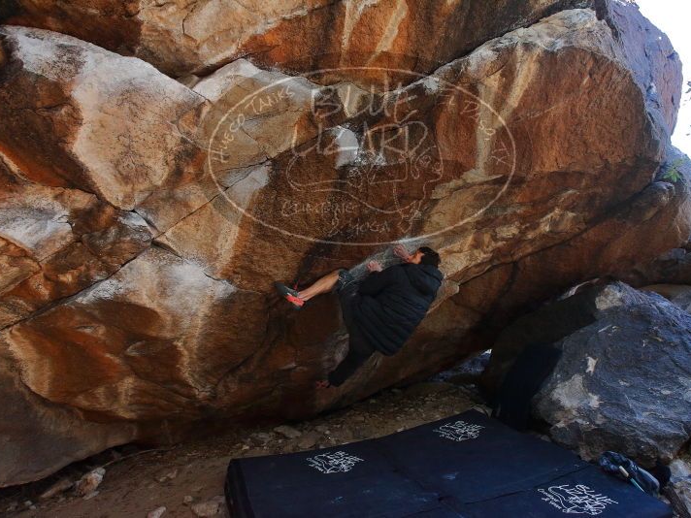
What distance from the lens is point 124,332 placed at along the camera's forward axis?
359cm

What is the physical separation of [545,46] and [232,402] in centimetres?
365

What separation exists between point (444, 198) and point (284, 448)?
258 centimetres

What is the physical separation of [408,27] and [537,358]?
125 inches

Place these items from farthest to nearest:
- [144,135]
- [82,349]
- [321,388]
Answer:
[321,388], [82,349], [144,135]

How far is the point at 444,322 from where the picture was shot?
5142 mm

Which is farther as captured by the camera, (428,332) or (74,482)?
(428,332)

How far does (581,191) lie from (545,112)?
1.07 metres

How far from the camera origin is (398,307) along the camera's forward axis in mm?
3835

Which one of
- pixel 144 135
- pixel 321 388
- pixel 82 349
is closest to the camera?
pixel 144 135

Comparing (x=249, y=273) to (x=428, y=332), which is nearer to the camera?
(x=249, y=273)

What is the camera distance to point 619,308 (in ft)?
15.6

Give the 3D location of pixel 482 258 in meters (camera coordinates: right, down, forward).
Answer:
(1.22, 0.00, 4.60)

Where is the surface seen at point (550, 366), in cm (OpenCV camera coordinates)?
(186, 97, 466)

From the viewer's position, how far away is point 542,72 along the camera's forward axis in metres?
3.49

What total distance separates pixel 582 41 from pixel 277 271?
2.65 meters

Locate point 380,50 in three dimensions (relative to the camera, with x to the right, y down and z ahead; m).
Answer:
(0.23, -1.37, 3.42)

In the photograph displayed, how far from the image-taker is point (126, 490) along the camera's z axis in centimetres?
404

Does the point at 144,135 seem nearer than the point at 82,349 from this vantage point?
Yes

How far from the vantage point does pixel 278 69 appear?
11.0 feet

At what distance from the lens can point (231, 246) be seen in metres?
3.53

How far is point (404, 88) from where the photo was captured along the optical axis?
3.47 meters

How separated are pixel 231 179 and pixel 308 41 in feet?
3.33
